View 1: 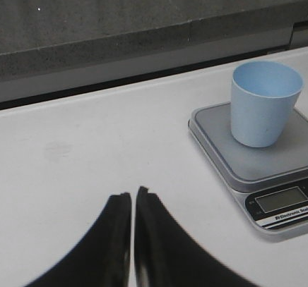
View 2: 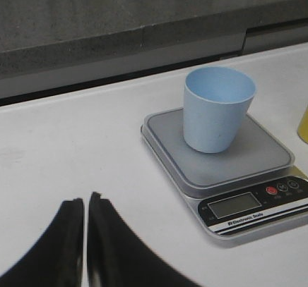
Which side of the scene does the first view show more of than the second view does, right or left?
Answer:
left
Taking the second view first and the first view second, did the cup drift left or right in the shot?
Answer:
right
